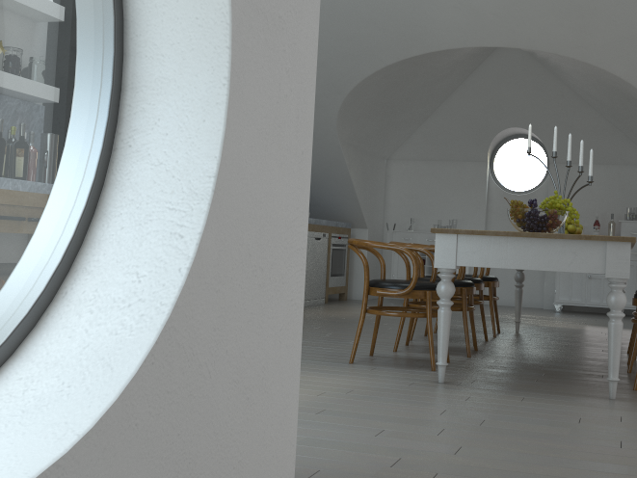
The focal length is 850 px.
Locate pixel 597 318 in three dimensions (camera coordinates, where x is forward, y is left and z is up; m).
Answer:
(9.55, -3.17, -0.91)

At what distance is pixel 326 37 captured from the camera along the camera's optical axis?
8.47m

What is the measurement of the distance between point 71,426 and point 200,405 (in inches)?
15.0

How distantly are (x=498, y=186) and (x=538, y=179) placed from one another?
34836mm

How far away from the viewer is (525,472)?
2.67m

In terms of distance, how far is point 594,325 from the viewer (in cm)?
858

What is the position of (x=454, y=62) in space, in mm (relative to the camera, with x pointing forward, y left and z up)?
(9297, -1498, 1951)

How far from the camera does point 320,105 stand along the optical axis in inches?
365

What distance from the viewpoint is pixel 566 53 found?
7846 mm

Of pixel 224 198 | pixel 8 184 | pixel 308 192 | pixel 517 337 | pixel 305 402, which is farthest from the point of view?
pixel 8 184

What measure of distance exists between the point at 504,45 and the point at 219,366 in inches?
266

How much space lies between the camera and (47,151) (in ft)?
115

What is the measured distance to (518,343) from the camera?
256 inches

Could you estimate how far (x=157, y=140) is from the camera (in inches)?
73.0

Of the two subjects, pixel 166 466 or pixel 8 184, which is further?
pixel 8 184

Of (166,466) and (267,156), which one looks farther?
(267,156)

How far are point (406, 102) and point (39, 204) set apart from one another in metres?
27.7

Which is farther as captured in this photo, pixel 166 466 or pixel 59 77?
pixel 59 77

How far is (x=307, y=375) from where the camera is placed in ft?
14.7

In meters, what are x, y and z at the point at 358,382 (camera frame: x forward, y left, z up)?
(4.33, -0.21, -0.72)

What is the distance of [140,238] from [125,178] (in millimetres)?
157

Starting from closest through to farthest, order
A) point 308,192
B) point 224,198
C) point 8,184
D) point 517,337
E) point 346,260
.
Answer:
1. point 224,198
2. point 308,192
3. point 517,337
4. point 346,260
5. point 8,184

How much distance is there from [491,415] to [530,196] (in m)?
7.80
